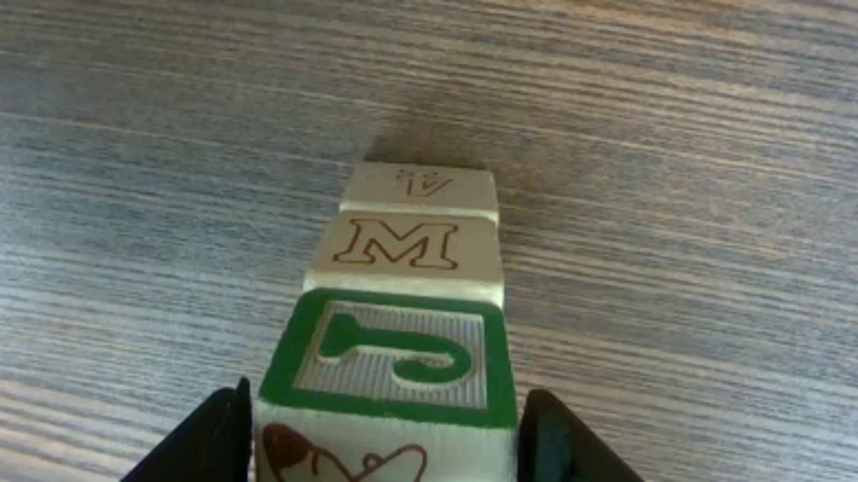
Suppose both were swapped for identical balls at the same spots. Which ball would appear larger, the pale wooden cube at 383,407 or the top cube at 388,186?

The pale wooden cube

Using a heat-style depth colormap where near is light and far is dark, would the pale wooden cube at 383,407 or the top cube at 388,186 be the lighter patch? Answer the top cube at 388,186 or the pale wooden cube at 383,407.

The pale wooden cube

